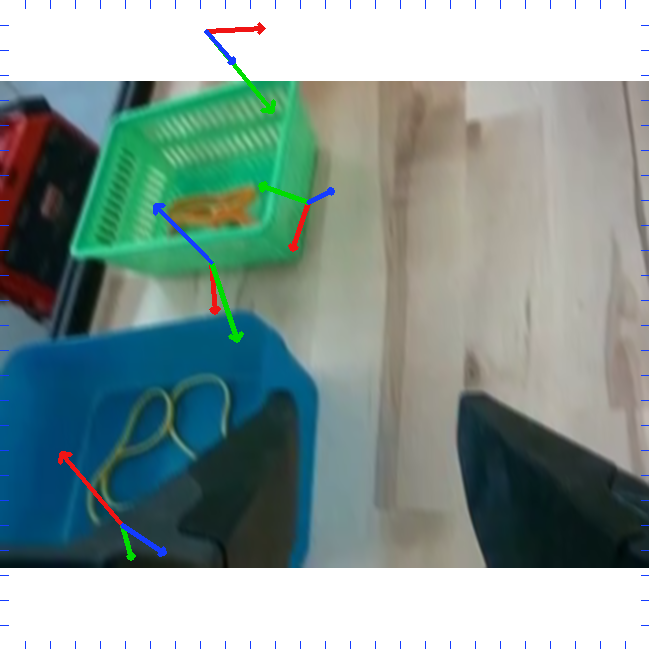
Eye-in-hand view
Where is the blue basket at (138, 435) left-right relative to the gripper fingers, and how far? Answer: 126 millimetres to the left
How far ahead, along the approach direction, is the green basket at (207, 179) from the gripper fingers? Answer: 343 millimetres
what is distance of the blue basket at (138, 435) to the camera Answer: 367 millimetres
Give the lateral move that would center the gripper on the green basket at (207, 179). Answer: 97 millimetres to the left
